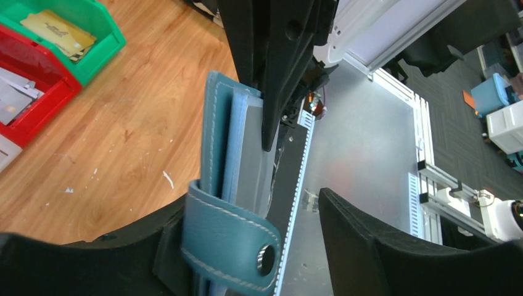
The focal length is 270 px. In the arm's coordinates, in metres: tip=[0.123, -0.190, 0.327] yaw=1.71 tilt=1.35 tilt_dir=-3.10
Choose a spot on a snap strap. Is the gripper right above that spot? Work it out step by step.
Snap strap: pixel (228, 237)
Where the gripper would land: (176, 243)
Error right in the image ~ -0.032 m (as if seen from straight overhead; perspective puts the point's pixel right of the landing spot)
Error up in the image ~ -0.037 m (as if seen from straight overhead; perspective puts the point's pixel above the landing spot)
Image right, in the arm's axes = (cos(yaw), sin(yaw)) = (cos(1.71), sin(1.71)) = (-0.139, 0.990)
Image up, in the arm's axes = (-sin(yaw), cos(yaw)) = (-0.990, -0.139)
Move = error right * image right + error up * image up = -0.032 * (-0.139, 0.990) + (-0.037) * (-0.990, -0.139) = (0.041, -0.027) m
Target = tip + move = (0.123, -0.190) + (0.041, -0.027) = (0.164, -0.217) m
Length of the move = sqrt(0.041**2 + (-0.027)**2) = 0.049 m
Lined up (within 0.02 m)? 0.049 >= 0.02, so no
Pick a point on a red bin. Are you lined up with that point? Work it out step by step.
Red bin: pixel (50, 92)
Where the gripper would land: (176, 243)
Error right in the image ~ -0.210 m
Error up in the image ~ 0.178 m
Image right, in the arm's axes = (cos(yaw), sin(yaw)) = (cos(1.71), sin(1.71)) = (-0.139, 0.990)
Image up, in the arm's axes = (-sin(yaw), cos(yaw)) = (-0.990, -0.139)
Move = error right * image right + error up * image up = -0.210 * (-0.139, 0.990) + 0.178 * (-0.990, -0.139) = (-0.147, -0.233) m
Target = tip + move = (0.123, -0.190) + (-0.147, -0.233) = (-0.024, -0.423) m
Length of the move = sqrt((-0.147)**2 + (-0.233)**2) = 0.275 m
Lined up (within 0.02 m)? 0.275 >= 0.02, so no
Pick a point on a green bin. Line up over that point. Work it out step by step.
Green bin: pixel (93, 49)
Where the gripper would land: (176, 243)
Error right in the image ~ -0.184 m
Error up in the image ~ 0.275 m
Image right, in the arm's axes = (cos(yaw), sin(yaw)) = (cos(1.71), sin(1.71)) = (-0.139, 0.990)
Image up, in the arm's axes = (-sin(yaw), cos(yaw)) = (-0.990, -0.139)
Move = error right * image right + error up * image up = -0.184 * (-0.139, 0.990) + 0.275 * (-0.990, -0.139) = (-0.247, -0.220) m
Target = tip + move = (0.123, -0.190) + (-0.247, -0.220) = (-0.124, -0.410) m
Length of the move = sqrt((-0.247)**2 + (-0.220)**2) = 0.331 m
Lined up already (within 0.02 m)? 0.331 >= 0.02, so no
